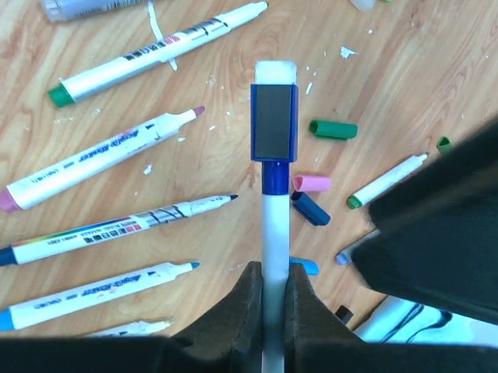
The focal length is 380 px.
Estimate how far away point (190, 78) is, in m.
0.215
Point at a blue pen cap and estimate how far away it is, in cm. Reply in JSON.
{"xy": [304, 204], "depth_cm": 29.1}
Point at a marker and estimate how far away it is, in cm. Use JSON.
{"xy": [74, 89], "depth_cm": 17.4}
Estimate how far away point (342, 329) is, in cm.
8.2
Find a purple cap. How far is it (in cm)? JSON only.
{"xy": [5, 200], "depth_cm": 17.5}
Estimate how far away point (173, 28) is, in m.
0.200
